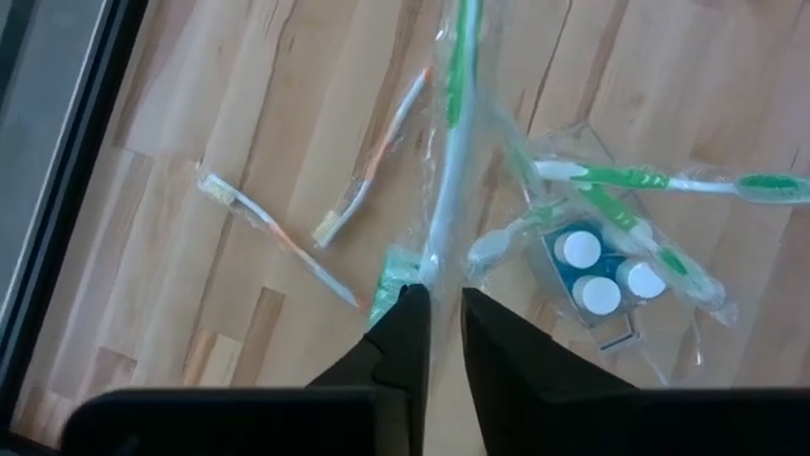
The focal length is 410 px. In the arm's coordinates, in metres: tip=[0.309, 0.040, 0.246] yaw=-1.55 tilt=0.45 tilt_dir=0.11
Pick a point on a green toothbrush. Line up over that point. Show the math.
Green toothbrush: at (763, 189)
Where the gripper would land: (434, 283)
Error right in the picture ≈ 0.151 m
Error up in the picture ≈ 0.048 m
Picture right, in the arm's axes = (cos(yaw), sin(yaw)) = (cos(-1.55), sin(-1.55)) = (0.021, -1.000)
Picture up, in the arm's axes = (-sin(yaw), cos(yaw)) = (1.000, 0.021)
Move = error right · picture right + error up · picture up = 0.151 · (0.021, -1.000) + 0.048 · (1.000, 0.021) = (0.051, -0.150) m
New position = tip + move = (0.309, 0.040) + (0.051, -0.150) = (0.360, -0.110) m
Distance to move = √(0.051² + (-0.150)²) = 0.158 m
Lined up to begin with (within 0.02 m)? 0.158 ≥ 0.02, so no
